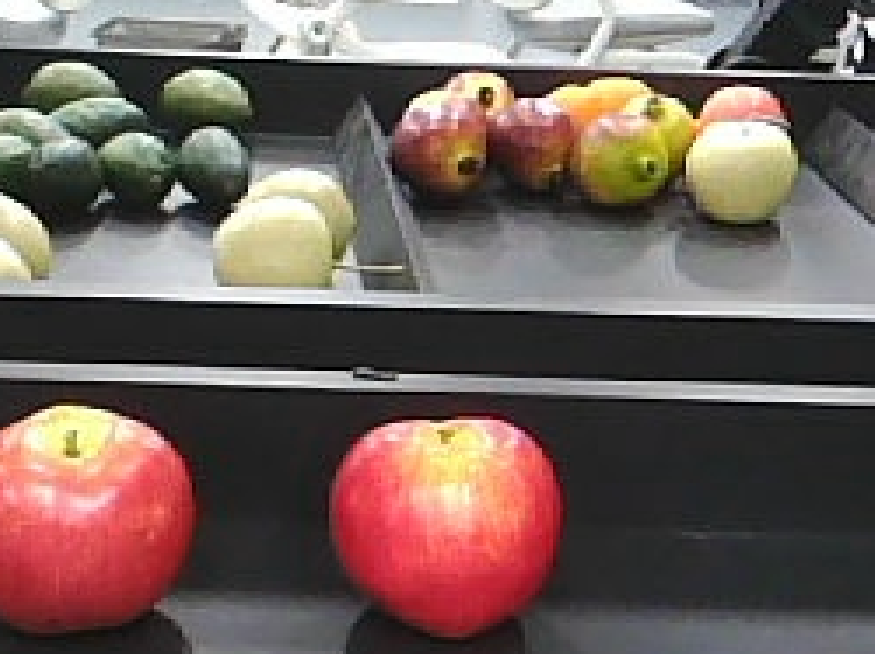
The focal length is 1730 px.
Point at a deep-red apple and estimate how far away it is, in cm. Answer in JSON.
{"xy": [446, 501], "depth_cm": 69.8}
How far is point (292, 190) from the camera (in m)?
1.113
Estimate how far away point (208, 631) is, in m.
0.733
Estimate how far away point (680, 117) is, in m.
1.404
